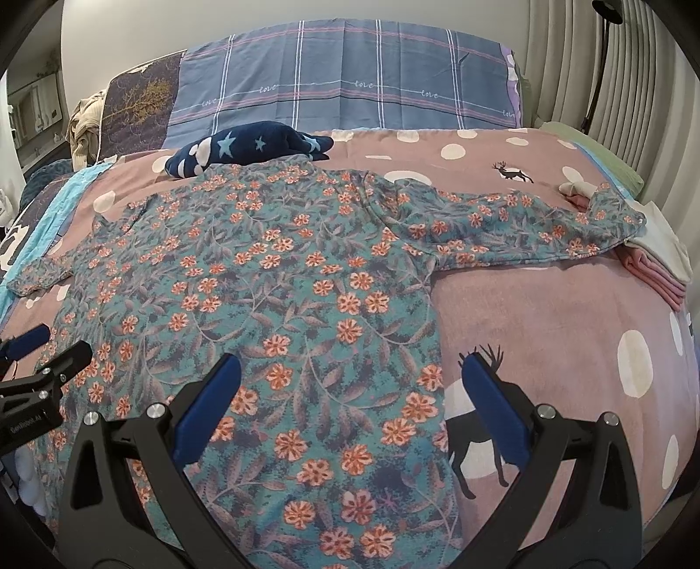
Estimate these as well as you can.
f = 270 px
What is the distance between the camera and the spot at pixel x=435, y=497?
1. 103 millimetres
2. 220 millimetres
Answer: 1
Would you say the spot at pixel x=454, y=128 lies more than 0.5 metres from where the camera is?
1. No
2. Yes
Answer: 2
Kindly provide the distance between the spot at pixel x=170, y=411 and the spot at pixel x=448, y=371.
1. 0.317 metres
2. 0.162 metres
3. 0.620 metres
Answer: 2
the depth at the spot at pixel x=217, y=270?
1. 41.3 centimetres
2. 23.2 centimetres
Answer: 2
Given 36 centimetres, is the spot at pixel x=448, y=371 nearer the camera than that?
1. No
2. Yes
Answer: 2
